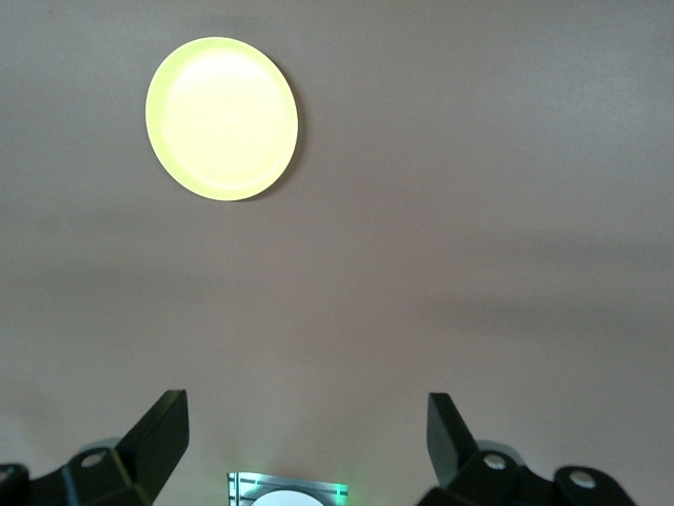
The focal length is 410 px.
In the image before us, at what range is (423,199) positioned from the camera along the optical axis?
0.504 metres

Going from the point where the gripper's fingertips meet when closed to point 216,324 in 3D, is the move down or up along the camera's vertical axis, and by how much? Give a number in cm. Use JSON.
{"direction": "down", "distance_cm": 3.9}

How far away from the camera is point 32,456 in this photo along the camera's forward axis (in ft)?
2.221

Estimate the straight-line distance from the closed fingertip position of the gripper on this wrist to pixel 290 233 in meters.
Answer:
0.381

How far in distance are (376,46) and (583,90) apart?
0.239 meters

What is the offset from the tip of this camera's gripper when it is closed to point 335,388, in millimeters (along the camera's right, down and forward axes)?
(5, 134, 428)

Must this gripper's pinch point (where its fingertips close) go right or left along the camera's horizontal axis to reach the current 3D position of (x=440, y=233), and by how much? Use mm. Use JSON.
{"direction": "right", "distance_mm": 138}

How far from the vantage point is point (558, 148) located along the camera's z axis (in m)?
0.474

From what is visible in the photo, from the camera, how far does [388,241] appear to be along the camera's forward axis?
523 mm

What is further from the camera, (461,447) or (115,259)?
(115,259)

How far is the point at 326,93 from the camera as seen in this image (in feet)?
1.567

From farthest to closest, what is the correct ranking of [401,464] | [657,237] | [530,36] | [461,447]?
[401,464]
[657,237]
[530,36]
[461,447]

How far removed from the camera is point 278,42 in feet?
1.530

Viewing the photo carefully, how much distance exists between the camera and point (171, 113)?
493 mm

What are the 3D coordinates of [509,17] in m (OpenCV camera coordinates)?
(0.185, -0.259, 0.440)

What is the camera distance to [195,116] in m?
0.494

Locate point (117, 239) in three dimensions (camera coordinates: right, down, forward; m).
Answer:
(-0.303, -0.020, 0.553)

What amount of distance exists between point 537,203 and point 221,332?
0.453 meters

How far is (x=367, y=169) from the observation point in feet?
1.637

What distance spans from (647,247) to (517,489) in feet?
1.730

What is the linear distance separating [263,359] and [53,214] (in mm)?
350

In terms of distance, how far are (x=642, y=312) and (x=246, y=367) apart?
1.770 ft

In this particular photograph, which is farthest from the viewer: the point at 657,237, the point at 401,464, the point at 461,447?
the point at 401,464

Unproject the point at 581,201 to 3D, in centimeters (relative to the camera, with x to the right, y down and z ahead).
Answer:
(29.3, -6.4, 48.9)

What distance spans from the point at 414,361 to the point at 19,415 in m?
0.638

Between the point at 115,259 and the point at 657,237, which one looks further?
the point at 115,259
